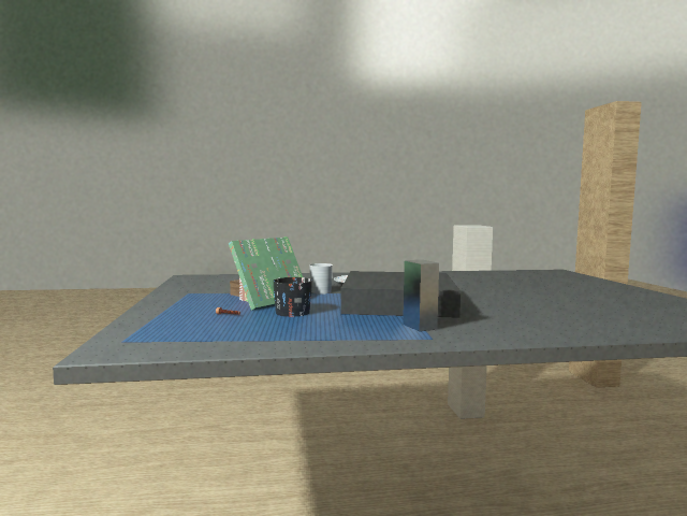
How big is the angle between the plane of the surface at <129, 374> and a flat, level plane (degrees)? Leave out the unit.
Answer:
90
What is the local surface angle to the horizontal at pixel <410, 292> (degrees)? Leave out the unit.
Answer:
90
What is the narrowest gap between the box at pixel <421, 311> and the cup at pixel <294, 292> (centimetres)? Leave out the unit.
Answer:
20.6
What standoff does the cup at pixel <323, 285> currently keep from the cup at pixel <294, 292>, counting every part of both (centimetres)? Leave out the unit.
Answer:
17.9
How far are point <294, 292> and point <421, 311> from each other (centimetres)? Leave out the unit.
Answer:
27.0
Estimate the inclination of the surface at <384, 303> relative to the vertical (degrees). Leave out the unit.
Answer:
0
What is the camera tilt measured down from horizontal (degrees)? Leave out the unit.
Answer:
7
